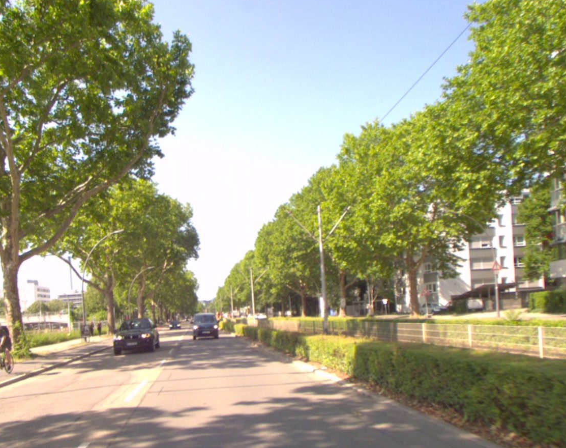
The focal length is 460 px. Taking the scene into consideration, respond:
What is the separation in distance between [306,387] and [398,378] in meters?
2.91

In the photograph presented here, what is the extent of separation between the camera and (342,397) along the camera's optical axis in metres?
8.51

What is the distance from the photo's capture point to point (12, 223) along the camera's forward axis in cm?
2020

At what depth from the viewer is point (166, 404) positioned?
26.8 ft

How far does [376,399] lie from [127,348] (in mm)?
15406

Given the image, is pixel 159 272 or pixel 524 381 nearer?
pixel 524 381

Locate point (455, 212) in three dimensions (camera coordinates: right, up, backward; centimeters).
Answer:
(1431, 55, -4400)

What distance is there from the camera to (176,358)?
17510mm

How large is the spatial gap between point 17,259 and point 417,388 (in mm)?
18201

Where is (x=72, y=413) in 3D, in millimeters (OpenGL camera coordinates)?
(-3981, -3505, -7746)

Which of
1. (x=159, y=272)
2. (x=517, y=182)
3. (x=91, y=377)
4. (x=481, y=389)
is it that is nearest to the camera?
(x=481, y=389)

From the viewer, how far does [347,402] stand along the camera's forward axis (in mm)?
7993

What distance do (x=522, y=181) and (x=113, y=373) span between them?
2344cm

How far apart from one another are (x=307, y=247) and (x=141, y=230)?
33039 mm

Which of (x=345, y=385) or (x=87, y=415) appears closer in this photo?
(x=87, y=415)

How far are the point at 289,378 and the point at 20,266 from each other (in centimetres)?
1460

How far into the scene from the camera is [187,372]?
12883mm

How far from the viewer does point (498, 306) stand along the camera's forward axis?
46.2m

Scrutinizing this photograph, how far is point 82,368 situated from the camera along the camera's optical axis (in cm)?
1617

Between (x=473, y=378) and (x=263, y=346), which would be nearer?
(x=473, y=378)

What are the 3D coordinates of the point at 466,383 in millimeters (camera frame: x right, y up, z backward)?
(2117, -1895, -5641)

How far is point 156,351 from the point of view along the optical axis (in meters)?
21.2

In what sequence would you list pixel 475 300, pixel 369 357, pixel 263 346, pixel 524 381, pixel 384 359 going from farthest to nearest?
pixel 475 300
pixel 263 346
pixel 369 357
pixel 384 359
pixel 524 381
